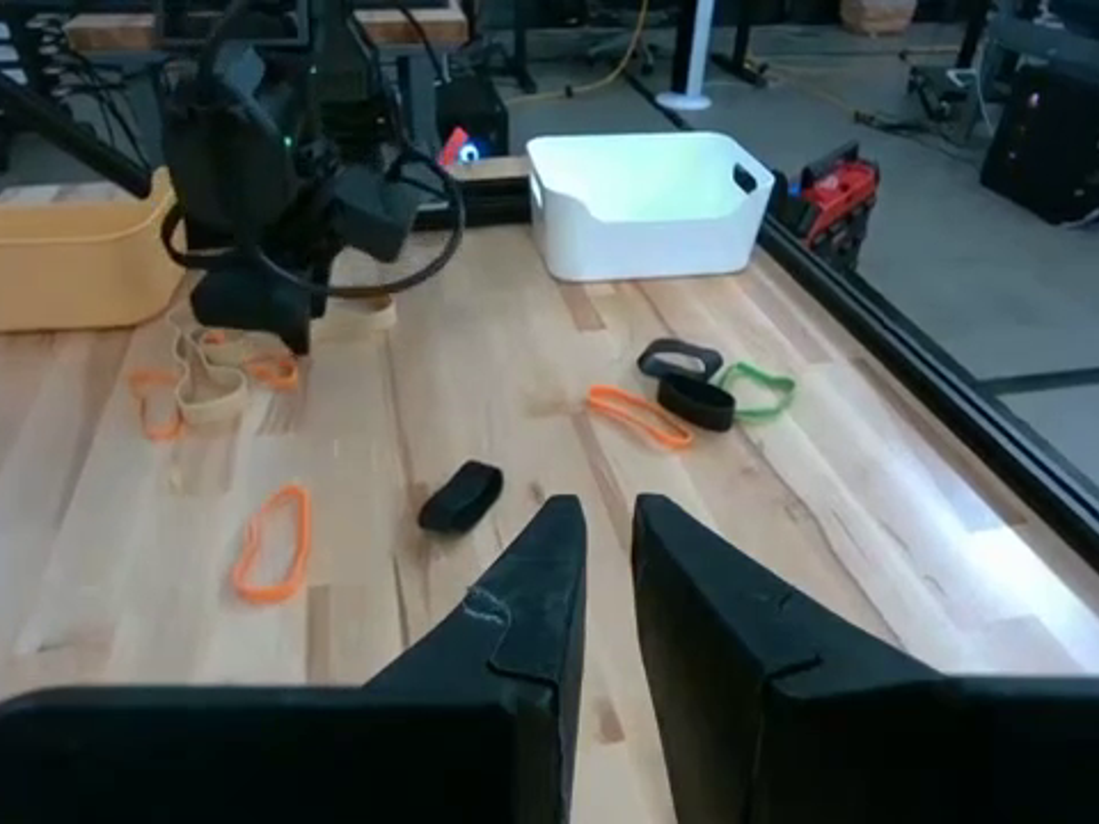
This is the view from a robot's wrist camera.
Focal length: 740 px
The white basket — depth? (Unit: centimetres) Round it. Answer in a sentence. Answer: The white basket sits 70 cm from the camera.
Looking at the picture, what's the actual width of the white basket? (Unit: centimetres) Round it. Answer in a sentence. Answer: The real-world width of the white basket is close to 19 cm.
